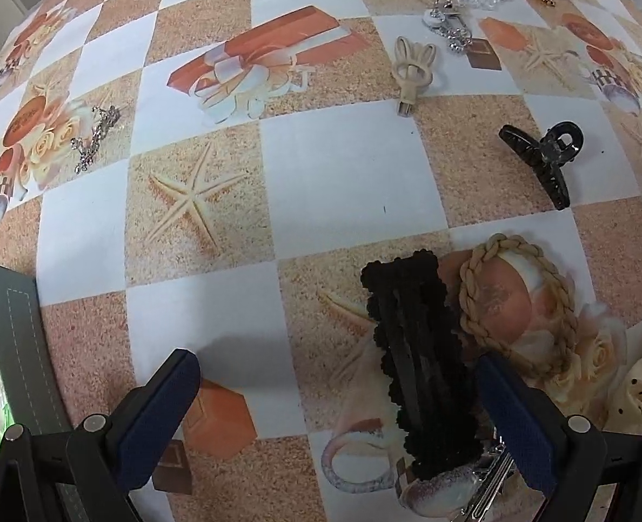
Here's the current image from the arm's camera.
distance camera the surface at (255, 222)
0.126 m.
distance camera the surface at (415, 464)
0.100 m.
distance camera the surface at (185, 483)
0.105 m.
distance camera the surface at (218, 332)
0.117 m.
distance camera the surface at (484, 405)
0.096 m.
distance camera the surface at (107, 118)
0.144 m.
